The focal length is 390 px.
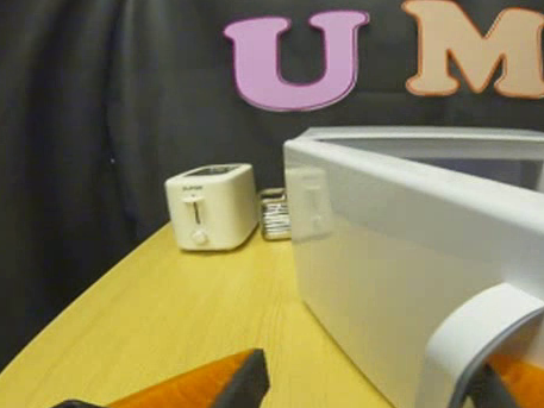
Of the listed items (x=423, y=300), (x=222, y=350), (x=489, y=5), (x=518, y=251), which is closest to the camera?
(x=518, y=251)

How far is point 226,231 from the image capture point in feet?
2.16

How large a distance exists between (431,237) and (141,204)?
2.852ft

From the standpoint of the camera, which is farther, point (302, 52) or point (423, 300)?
point (302, 52)

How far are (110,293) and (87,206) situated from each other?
1.269ft

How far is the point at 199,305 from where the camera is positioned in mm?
473

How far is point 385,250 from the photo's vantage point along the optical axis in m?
0.21

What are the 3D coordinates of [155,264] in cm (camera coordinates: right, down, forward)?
(-20.2, 11.2, 61.9)

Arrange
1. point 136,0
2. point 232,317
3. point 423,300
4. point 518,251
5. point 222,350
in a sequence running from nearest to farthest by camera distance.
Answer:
point 518,251
point 423,300
point 222,350
point 232,317
point 136,0

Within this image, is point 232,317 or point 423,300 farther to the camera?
point 232,317

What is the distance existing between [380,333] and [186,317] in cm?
28.0

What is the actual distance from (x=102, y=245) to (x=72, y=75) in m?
0.45

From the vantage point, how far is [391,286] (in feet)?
0.69

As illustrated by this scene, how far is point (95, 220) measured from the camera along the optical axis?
84.4 cm

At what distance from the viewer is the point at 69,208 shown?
76.3cm

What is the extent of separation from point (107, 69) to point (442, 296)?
92.7 centimetres

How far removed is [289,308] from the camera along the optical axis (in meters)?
0.45

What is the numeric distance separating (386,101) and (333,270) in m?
0.57

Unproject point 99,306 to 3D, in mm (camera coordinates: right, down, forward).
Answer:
(-248, 152, 472)

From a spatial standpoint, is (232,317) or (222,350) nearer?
(222,350)

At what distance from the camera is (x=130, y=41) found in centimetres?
79.6

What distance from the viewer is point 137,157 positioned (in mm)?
876

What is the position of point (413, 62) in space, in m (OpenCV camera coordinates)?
(0.280, -0.344, 0.707)
